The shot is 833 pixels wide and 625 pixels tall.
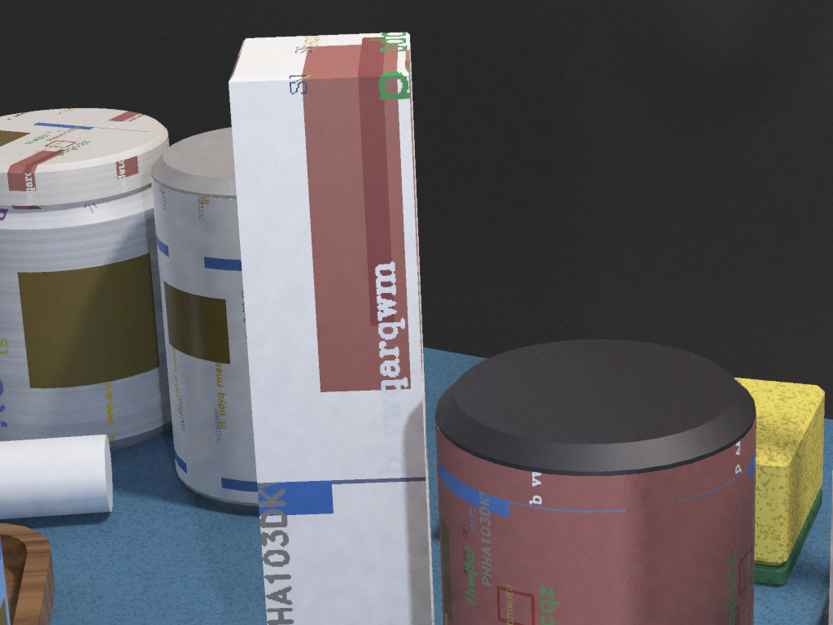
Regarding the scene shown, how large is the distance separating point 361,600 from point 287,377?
5.9cm

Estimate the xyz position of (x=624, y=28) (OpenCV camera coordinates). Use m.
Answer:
(0.085, -0.116, 0.879)

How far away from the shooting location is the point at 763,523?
613mm

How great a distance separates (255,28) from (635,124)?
19.3 centimetres

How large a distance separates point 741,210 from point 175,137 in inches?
11.43

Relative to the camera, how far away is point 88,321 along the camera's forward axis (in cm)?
71.0

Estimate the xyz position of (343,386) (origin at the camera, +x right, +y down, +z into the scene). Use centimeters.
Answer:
(-1.7, 1.7, 49.0)

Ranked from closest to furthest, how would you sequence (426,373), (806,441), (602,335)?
(806,441) → (426,373) → (602,335)

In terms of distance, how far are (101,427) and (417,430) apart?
0.830 ft

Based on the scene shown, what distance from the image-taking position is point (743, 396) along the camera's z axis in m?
0.439

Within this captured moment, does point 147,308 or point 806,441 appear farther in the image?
point 147,308

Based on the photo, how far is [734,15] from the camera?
2.794 feet

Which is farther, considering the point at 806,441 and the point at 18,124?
the point at 18,124

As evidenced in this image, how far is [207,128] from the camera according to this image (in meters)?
1.010

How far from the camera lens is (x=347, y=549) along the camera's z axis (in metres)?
0.504

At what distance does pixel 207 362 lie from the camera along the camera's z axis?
2.185 ft

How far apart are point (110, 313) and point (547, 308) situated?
0.279 m

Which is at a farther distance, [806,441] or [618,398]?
[806,441]

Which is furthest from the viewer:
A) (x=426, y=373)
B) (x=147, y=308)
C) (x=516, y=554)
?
(x=426, y=373)

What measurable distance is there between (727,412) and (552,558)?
4.6 cm

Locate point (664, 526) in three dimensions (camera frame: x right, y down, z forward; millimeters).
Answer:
(48, 42, 419)

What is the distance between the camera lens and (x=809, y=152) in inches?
33.58

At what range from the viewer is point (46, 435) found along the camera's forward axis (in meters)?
0.722
